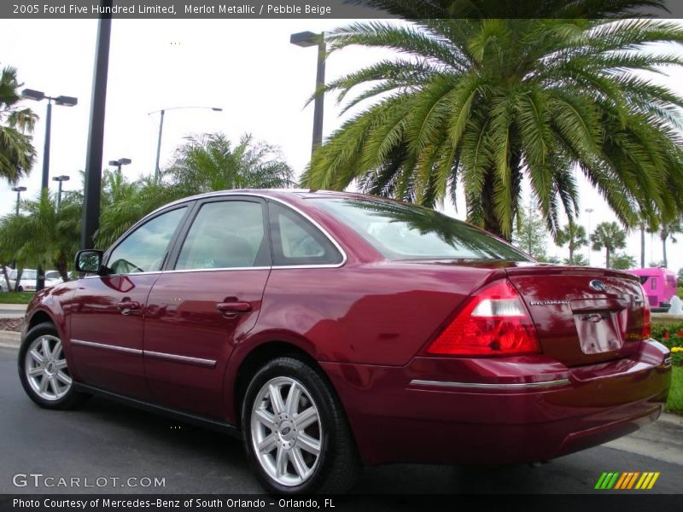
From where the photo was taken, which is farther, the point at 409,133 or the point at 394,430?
the point at 409,133

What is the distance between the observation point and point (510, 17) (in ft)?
32.9

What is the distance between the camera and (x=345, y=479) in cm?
304

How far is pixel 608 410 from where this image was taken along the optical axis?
2900mm

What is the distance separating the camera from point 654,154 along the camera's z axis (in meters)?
9.34

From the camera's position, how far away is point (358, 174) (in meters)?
10.4

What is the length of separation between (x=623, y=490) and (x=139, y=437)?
2.93 meters

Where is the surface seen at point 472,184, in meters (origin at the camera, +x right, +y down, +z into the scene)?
(1.77, -0.96, 9.23)

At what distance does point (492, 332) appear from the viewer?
2.72 meters

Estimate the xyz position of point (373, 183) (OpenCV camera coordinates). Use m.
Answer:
(0.52, -1.16, 11.02)

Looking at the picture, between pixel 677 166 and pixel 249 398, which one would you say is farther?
pixel 677 166

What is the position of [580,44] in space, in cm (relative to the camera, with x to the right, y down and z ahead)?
(322, -284, 918)

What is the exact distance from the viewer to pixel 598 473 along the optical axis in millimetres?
3889

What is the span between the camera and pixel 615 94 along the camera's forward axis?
915cm

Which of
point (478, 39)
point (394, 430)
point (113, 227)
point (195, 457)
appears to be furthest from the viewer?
point (113, 227)

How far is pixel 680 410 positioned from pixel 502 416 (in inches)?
111

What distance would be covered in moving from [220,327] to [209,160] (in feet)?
34.2

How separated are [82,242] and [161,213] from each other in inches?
242

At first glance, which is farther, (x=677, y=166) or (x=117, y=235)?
(x=117, y=235)

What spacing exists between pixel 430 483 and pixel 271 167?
36.0ft

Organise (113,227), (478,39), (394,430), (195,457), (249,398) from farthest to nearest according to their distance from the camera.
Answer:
(113,227) > (478,39) > (195,457) > (249,398) > (394,430)

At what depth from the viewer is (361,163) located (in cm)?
1001

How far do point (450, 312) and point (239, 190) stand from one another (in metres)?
1.84
